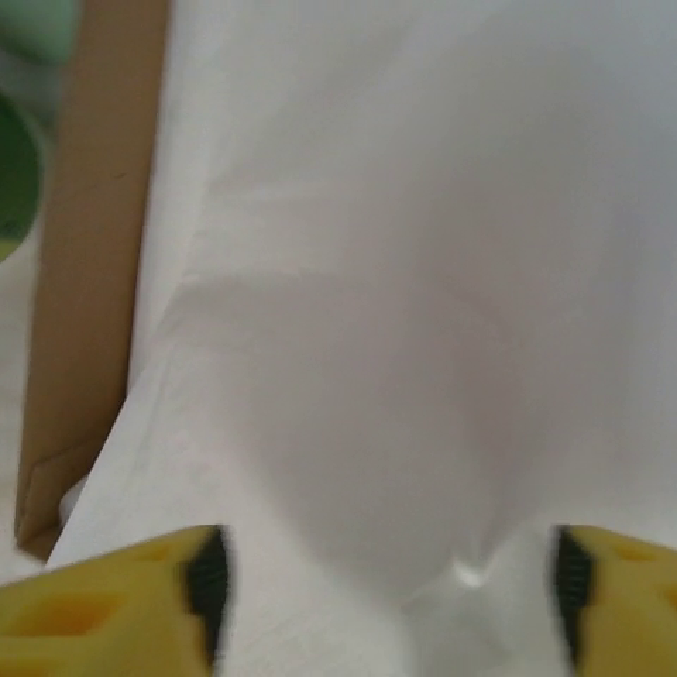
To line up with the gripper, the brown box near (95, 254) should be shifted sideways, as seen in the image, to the right.
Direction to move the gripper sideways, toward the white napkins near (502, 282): right.
